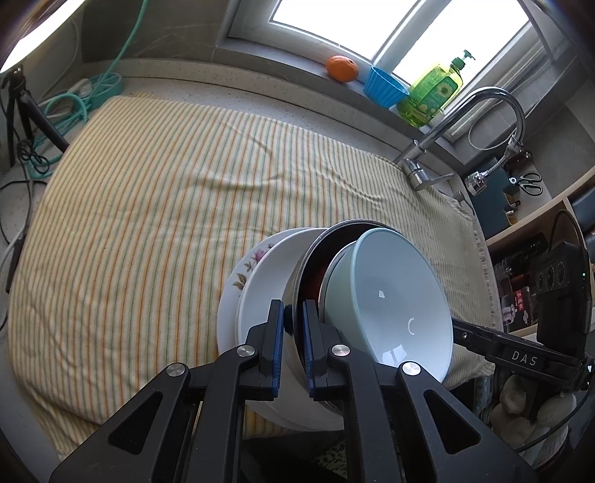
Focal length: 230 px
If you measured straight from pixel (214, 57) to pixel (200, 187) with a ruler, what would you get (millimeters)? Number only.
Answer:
342
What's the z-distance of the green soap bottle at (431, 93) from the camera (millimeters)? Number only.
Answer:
392
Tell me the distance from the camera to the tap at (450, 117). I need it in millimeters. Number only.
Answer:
297
